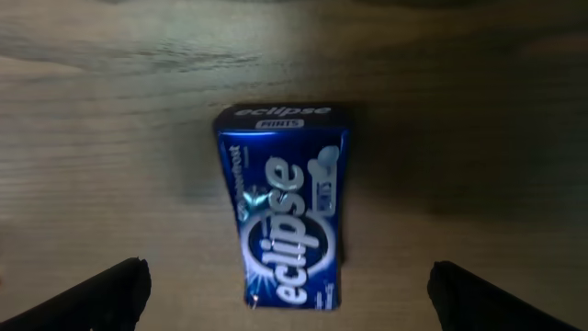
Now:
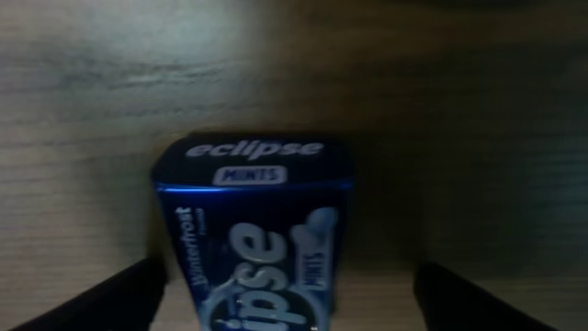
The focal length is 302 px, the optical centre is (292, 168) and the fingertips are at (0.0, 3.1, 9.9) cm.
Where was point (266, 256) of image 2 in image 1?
[290, 184]
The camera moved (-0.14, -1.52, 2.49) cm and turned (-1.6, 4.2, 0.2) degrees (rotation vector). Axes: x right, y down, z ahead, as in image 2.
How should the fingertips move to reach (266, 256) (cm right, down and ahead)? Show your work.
Same point in image 1: (290, 184)
Lens distortion: small
Corrected for the turn = (290, 184) rotated by (1.6, -4.2, -0.2) degrees = (268, 176)
Parallax in y = 176 − 256 = -80 px
Pixels from centre = 176 − 168 = 8 px
Depth = (focal length × move down − pixels from centre × move ahead) ÷ parallax = (302 × (-1.52) − 8 × 2.49) ÷ (-80) = (-459.04 − 19.92) ÷ (-80) = -478.96 ÷ (-80) = 6.0 cm
Right of the camera = (x − centre x) × depth ÷ focal length = (266 − 292) × 6.0 ÷ 302 = -0.5 cm
Down from the camera = (y − centre y) × depth ÷ focal length = (256 − 168) × 6.0 ÷ 302 = 1.7 cm
From the fingertips = (right, down, depth) − fingertips = (-0.5, 1.7, 6.0) − (0.0, 3.1, 9.9) = (-0.5, -1.4, -3.9) cm
Between the fingers? no
